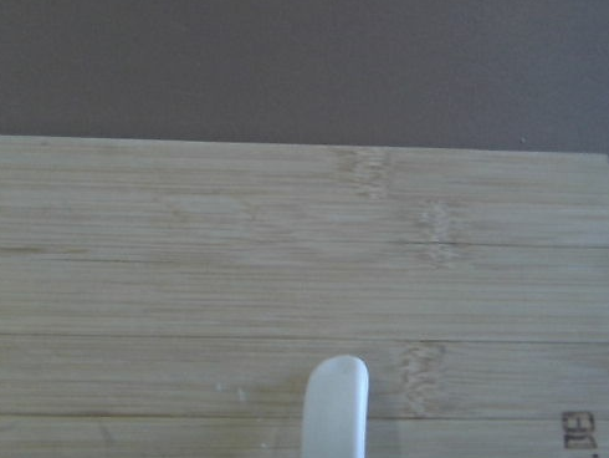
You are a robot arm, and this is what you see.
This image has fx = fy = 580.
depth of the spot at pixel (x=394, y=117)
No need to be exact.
~21 centimeters
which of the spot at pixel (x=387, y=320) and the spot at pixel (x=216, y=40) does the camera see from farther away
the spot at pixel (x=216, y=40)
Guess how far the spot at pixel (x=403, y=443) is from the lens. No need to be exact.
~16 centimeters
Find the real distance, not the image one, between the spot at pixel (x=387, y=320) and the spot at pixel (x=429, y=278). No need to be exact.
~2 centimeters
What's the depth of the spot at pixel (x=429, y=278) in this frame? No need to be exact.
~17 centimeters
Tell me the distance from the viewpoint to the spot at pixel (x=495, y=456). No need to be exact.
~16 centimeters
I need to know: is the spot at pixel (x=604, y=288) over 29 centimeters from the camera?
no
